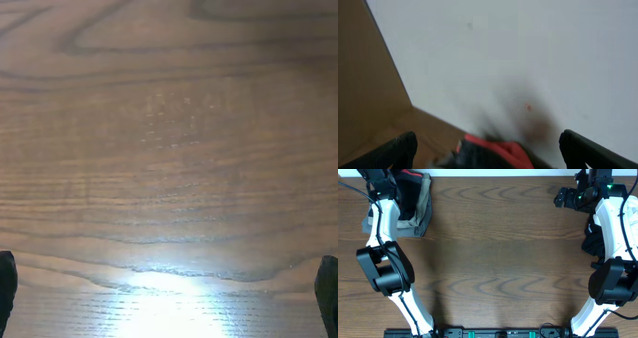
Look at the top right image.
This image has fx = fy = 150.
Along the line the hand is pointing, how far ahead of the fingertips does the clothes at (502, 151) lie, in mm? About 127 millimetres.
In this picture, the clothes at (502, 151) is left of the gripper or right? Right.
